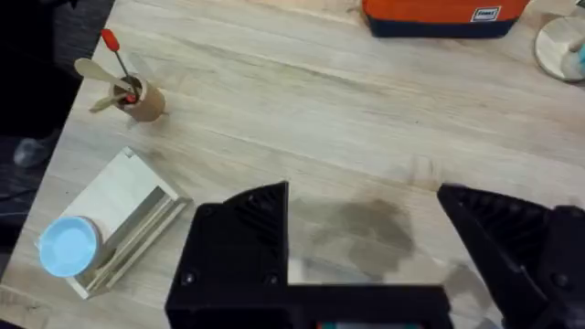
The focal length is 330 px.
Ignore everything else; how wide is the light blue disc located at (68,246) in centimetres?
around 8.0cm
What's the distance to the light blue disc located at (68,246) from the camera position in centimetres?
around 43.5cm
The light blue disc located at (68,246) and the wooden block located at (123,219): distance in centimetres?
around 7.4cm
